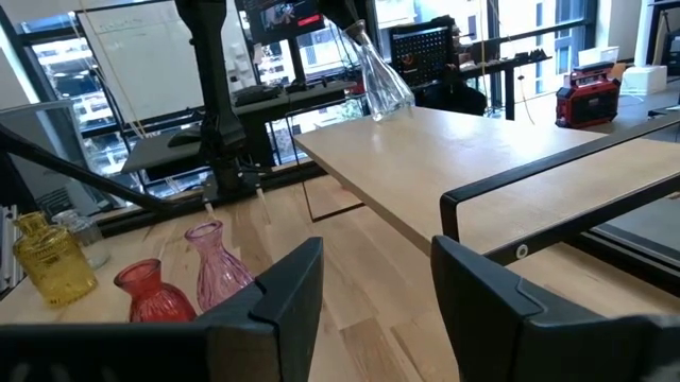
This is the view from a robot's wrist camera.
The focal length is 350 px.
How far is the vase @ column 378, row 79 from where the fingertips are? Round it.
40 cm.

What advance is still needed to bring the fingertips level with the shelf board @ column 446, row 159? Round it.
19 cm.

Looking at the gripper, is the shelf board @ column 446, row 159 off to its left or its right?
Right.

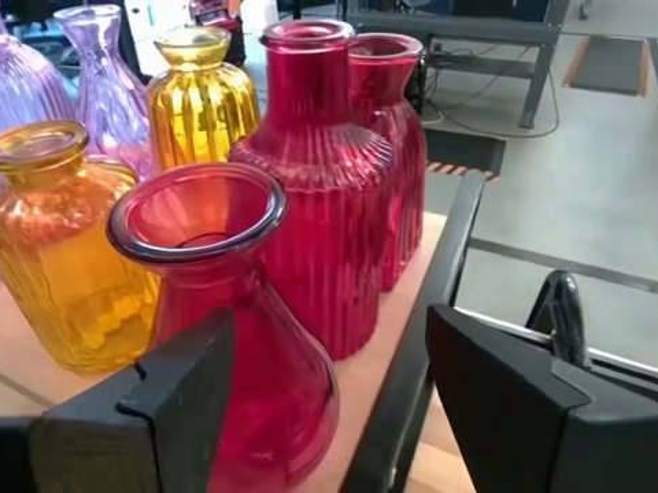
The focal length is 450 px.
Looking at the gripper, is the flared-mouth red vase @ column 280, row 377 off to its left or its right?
Left.

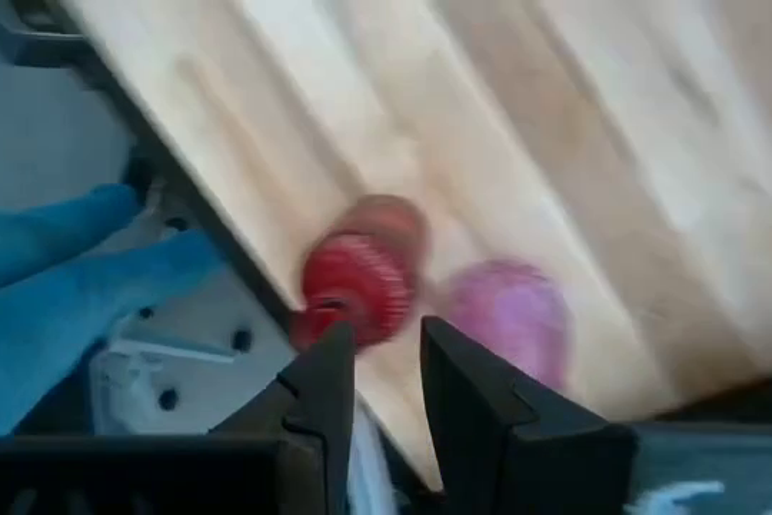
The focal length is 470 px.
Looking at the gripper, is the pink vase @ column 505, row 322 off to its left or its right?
Right.

